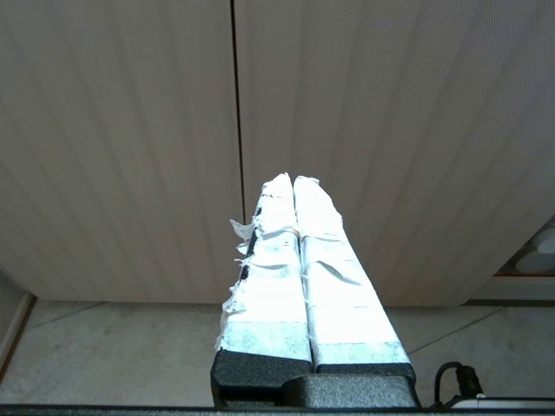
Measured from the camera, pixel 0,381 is 666mm away.
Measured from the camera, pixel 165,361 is 705mm away.
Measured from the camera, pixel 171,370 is 695mm away.
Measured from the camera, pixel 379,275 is 646mm away.
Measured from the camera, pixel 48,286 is 676mm away.
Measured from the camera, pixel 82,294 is 701mm away.
